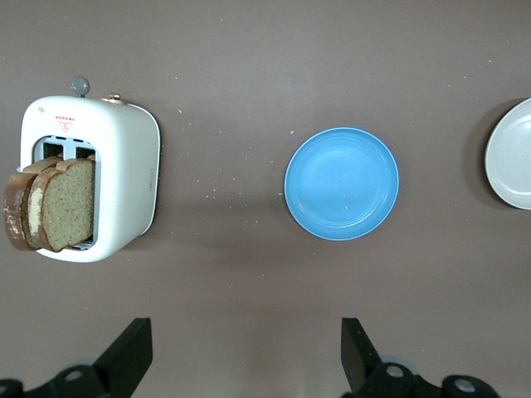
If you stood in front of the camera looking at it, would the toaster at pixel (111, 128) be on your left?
no
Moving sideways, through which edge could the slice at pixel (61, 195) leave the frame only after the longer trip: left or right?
right
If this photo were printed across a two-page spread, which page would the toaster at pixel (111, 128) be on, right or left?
left
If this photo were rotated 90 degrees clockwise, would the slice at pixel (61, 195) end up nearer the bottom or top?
top
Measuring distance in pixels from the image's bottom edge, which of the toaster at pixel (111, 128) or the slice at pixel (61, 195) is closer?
the slice
